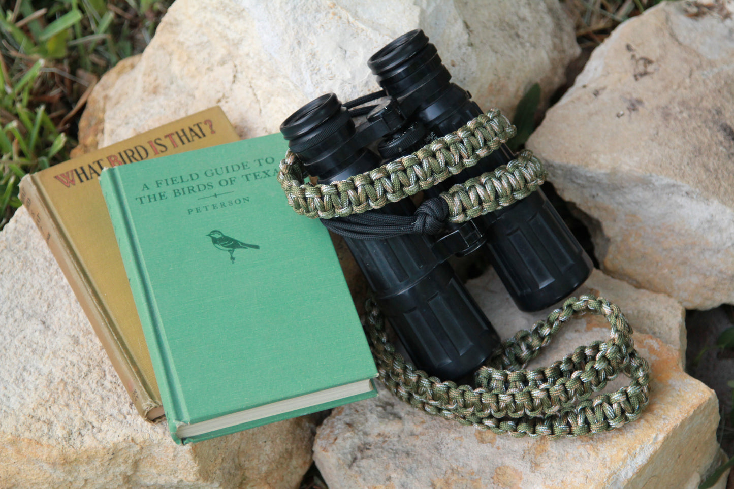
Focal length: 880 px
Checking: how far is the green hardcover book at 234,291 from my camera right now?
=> Roughly 19.8 in.
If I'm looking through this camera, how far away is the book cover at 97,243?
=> 21.4 in from the camera.
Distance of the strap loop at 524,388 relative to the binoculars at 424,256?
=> roughly 3.8 in
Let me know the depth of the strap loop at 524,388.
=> About 20.1 in.
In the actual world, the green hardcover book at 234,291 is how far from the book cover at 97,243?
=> It's about 4.0 in.
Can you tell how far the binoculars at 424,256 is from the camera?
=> About 20.2 in from the camera.
